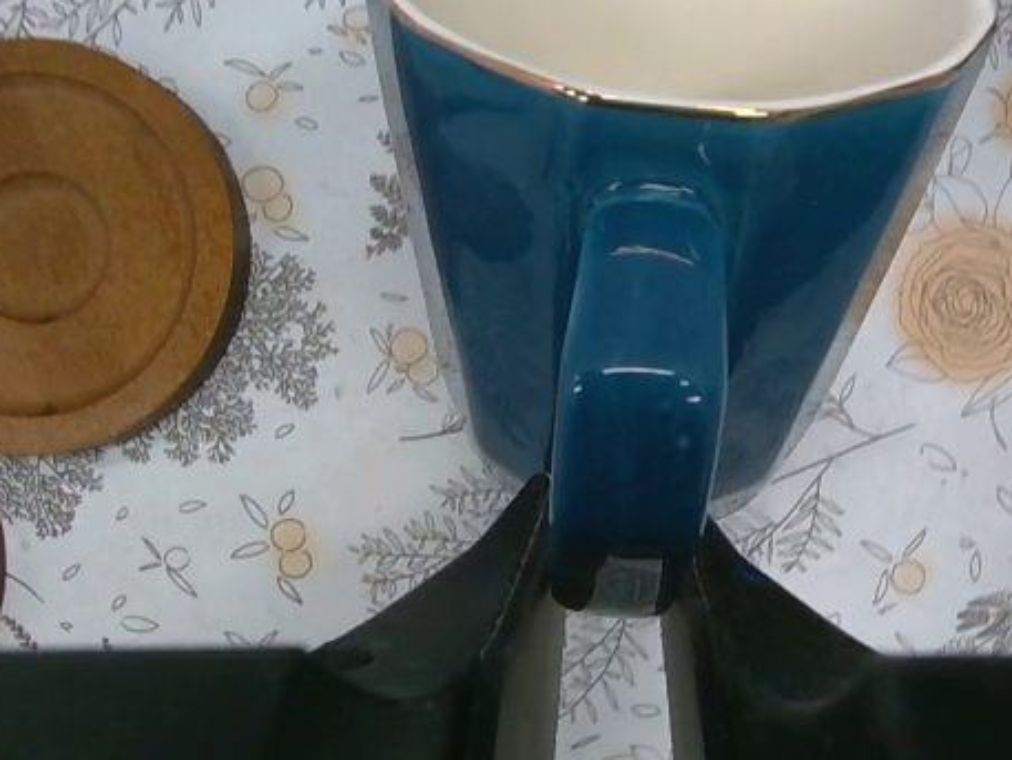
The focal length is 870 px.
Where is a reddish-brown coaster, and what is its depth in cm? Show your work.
Position in the image: (91, 233)
Opposite edges: (90, 49), (90, 446)
Apparent span = 446 − 49 = 397 px
Physical span ≈ 10.4 cm
Depth = focal length × physical span / apparent span = 870 × 10.4 / 397 = 22.8 cm
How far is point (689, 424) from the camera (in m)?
0.079
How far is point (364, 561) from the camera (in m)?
0.236
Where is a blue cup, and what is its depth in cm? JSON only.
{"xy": [676, 78], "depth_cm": 15.1}
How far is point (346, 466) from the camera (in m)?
0.236
